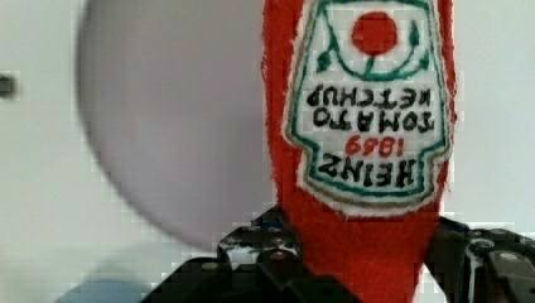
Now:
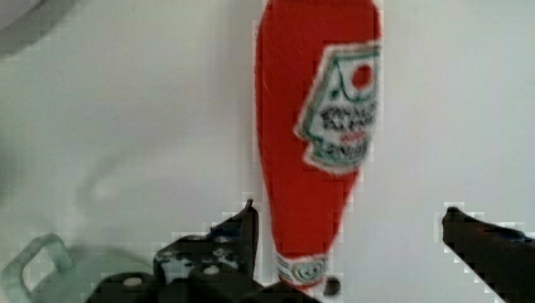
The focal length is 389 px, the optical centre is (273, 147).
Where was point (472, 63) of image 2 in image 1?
out of view
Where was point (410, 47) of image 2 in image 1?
out of view
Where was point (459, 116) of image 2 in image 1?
out of view
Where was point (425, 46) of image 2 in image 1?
out of view
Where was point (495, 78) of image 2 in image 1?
out of view
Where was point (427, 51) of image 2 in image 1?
out of view
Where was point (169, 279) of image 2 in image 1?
on the gripper
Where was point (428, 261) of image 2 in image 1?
out of view
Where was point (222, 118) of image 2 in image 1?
out of view
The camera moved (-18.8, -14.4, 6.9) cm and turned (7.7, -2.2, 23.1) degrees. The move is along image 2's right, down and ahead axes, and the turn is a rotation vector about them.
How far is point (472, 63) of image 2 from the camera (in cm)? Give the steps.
In image 1: out of view, so can't triangulate
Depth ~ 21.3 cm
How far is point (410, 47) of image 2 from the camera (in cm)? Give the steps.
In image 1: out of view, so can't triangulate
Depth ~ 21.4 cm
